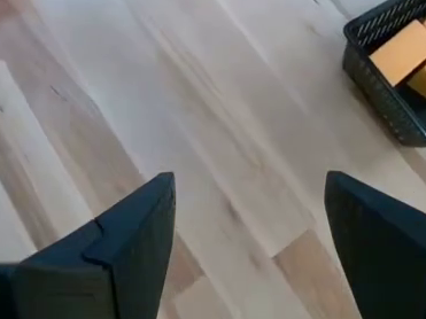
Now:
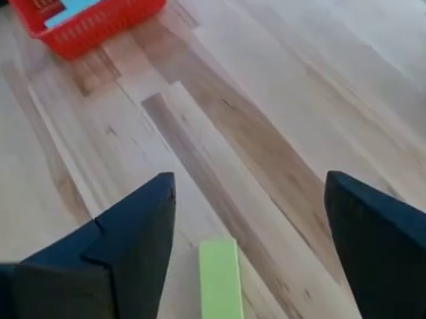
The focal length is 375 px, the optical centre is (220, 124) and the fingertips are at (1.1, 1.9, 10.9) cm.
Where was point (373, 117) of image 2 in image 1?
[226, 118]
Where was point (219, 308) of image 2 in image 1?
out of view
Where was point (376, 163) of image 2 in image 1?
[216, 172]
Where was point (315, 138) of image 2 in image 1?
[153, 140]
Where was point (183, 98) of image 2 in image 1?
[4, 82]
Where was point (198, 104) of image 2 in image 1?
[21, 92]
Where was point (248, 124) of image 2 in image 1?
[78, 120]
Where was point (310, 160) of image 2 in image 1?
[142, 167]
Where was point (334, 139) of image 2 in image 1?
[176, 142]
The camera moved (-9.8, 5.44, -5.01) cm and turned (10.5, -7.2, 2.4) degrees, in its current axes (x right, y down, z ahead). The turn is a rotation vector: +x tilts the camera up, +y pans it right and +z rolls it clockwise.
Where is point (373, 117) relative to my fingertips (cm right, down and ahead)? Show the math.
Match in image 1: (226, 118)
Lens distortion: small
Without the rotation = (226, 118) rotated by (-10.5, 7.2, -2.4) degrees = (275, 186)
Disparity in x = 275 - 373 = -98 px
Pixels from centre = 275 - 220 = 55 px
Depth = (focal length * move right - pixels from centre * move ahead) / disparity = (375 * (-9.8) - 55 * (-5.01)) / (-98) = (-3675 - (-275.55)) / (-98) = -3399.45 / (-98) = 34.7 cm
Right of the camera ~ 14.3 cm
Down from the camera ~ -0.7 cm
Offset = (right, down, depth) - fingertips = (14.3, -0.7, 34.7) - (1.1, 1.9, 10.9) = (13.2, -2.6, 23.8) cm
If I closed now, would that point be between the fingertips? no
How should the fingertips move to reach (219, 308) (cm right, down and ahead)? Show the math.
Match in image 1: out of view, so can't triangulate
Depth ~ 26.3 cm
Right of the camera = (x - centre x) * depth / focal length = (219 - 220) * 26.3 / 375 = -0.1 cm
Down from the camera = (y - centre y) * depth / focal length = (308 - 124) * 26.3 / 375 = 12.9 cm
Offset = (right, down, depth) - fingertips = (-0.1, 12.9, 26.3) - (1.1, 1.9, 10.9) = (-1.2, 11.0, 15.4) cm
If I closed now, would that point be between the fingertips? no
